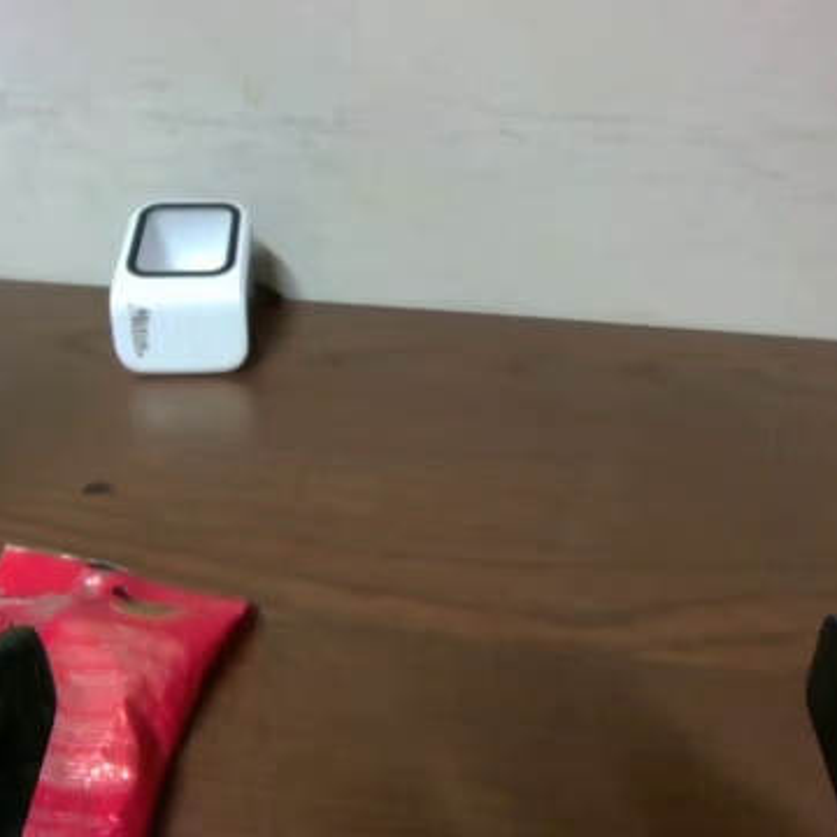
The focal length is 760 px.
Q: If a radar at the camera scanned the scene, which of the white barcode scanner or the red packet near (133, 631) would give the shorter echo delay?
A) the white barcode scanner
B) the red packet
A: B
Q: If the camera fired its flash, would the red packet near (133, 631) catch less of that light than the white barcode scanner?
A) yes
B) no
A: B
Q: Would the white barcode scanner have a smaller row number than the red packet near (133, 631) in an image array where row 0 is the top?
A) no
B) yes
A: B
